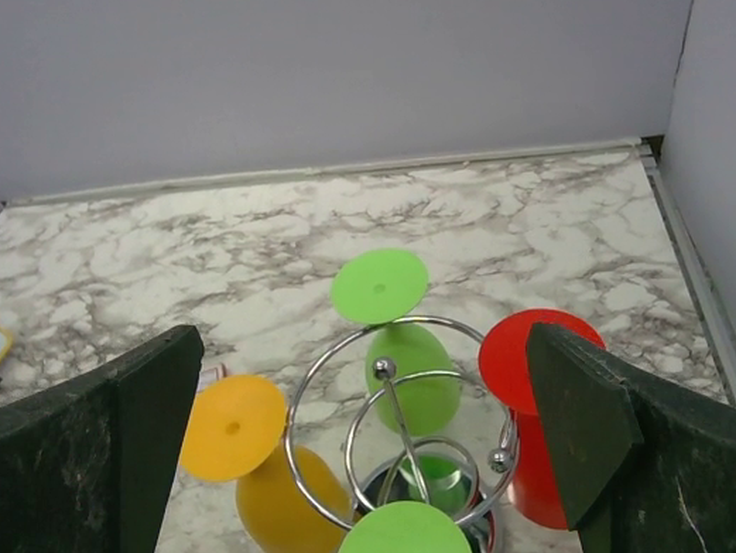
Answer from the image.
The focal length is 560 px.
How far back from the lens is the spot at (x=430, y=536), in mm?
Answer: 295
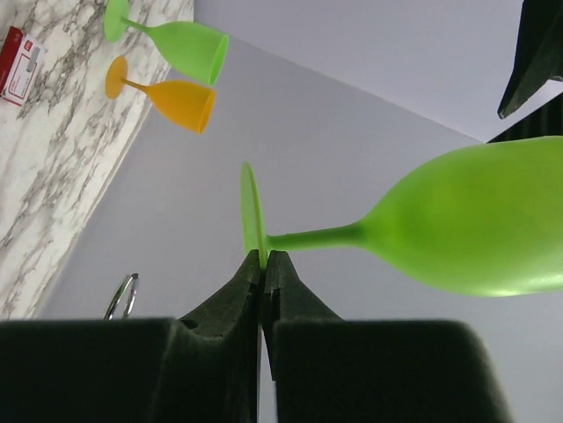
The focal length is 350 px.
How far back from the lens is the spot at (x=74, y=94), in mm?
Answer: 490
